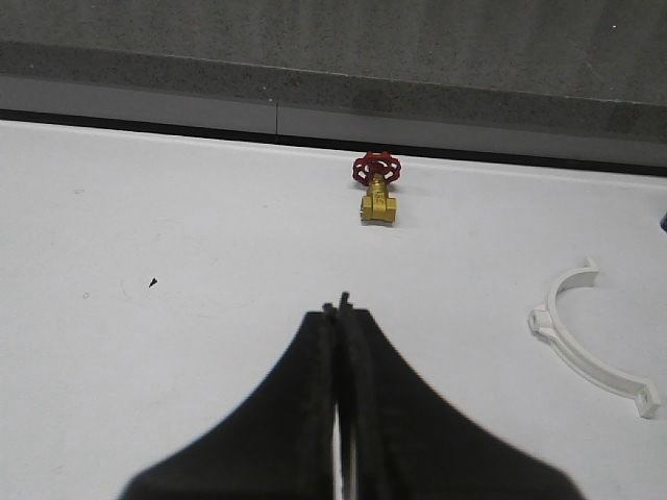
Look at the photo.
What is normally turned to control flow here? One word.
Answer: Valve
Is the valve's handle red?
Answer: Yes, the valve's handle is red.
Could you estimate how far the spot at column 570, row 348 is from the camera (centimetres)? A rough figure will do.
Answer: About 41 centimeters.
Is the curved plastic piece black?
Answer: No, the curved plastic piece is white.
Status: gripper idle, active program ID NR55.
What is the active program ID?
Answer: It's NR55.
